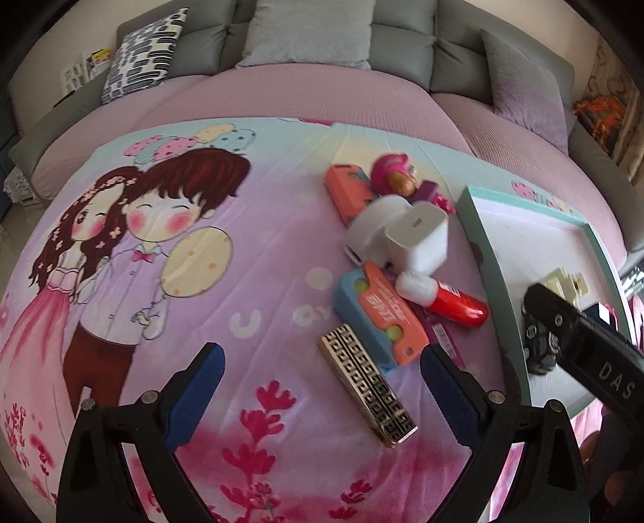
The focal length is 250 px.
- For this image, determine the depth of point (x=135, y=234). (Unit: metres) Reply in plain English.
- Point (x=135, y=234) is at a depth of 0.184 m.
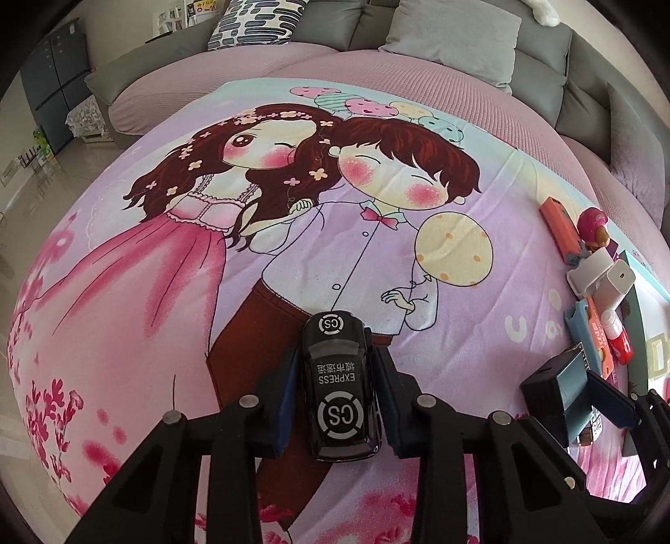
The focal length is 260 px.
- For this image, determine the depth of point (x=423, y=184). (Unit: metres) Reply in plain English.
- Point (x=423, y=184) is at a depth of 0.183 m.
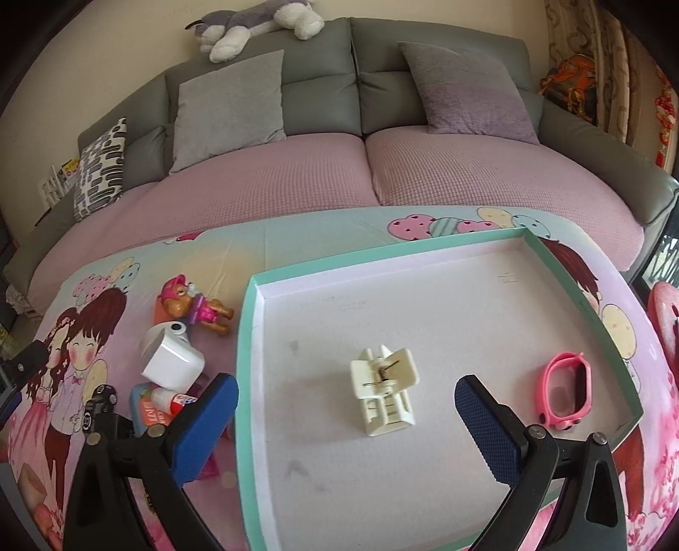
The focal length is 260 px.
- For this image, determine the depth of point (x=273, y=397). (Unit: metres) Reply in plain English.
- Point (x=273, y=397) is at a depth of 0.177 m.
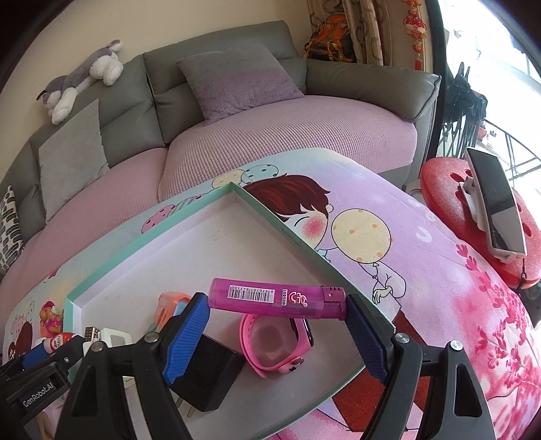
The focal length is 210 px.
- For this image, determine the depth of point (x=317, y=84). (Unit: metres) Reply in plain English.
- Point (x=317, y=84) is at a depth of 0.757 m.
